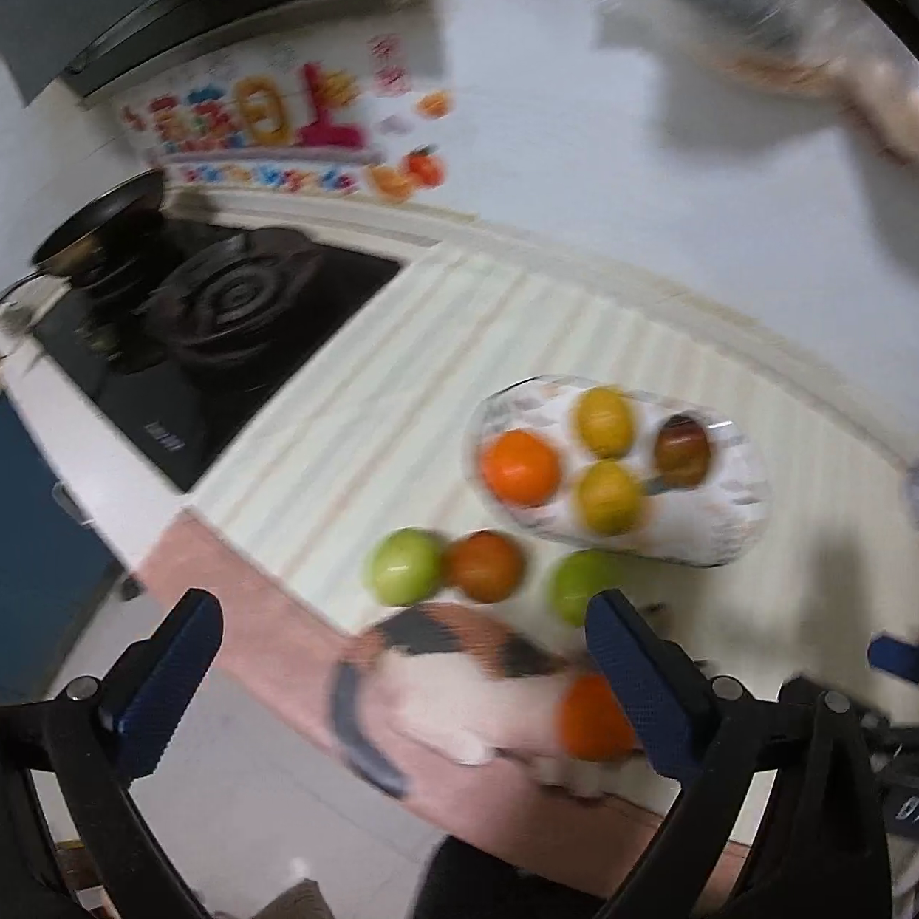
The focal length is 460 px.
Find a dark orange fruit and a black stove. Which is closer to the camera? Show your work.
Dark orange fruit: at (484, 565), depth: about 31.0 cm
Black stove: at (221, 329), depth: about 51.8 cm
Comparison: 31.0 < 51.8
Closer to the camera: dark orange fruit
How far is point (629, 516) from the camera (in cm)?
31.4
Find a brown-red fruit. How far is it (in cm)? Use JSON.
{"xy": [681, 451], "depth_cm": 31.6}
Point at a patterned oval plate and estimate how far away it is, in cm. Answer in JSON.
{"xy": [724, 528], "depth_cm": 32.5}
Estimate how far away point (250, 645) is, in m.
0.348
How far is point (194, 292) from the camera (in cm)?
57.0
